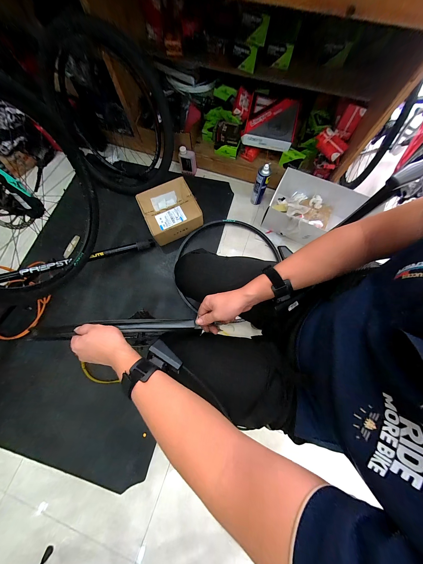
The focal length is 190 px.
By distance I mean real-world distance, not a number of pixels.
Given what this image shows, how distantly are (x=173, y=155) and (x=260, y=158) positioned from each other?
0.500 m

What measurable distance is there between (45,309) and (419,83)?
1.734 metres

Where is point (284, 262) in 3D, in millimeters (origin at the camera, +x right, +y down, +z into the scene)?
(140, -38, 358)

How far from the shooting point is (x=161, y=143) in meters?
1.014

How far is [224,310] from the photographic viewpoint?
0.370 meters

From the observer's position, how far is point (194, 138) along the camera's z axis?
1.030m

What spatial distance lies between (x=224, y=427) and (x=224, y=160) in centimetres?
121.9

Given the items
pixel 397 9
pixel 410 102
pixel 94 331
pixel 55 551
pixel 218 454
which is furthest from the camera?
pixel 55 551

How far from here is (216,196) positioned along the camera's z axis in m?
1.132

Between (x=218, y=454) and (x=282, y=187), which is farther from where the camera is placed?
(x=282, y=187)

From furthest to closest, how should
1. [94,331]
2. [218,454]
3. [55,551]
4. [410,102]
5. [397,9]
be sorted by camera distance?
[55,551]
[410,102]
[397,9]
[94,331]
[218,454]

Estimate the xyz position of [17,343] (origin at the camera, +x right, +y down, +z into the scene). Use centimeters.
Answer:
(-97.8, 31.1, 93.5)

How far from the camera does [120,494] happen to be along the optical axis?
0.777m

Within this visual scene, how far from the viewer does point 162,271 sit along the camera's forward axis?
101.2cm

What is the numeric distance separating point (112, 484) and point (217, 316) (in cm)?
99.2

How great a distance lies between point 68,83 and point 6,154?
575mm

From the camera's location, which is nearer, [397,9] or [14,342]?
[397,9]

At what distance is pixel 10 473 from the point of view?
0.798 meters

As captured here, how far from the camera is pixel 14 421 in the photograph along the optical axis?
2.774ft

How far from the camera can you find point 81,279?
0.934 m

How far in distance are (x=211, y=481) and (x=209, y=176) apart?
50.99 inches

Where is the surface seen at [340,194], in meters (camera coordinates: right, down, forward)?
(0.686, -0.465, 0.989)

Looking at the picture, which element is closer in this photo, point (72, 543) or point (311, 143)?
point (72, 543)
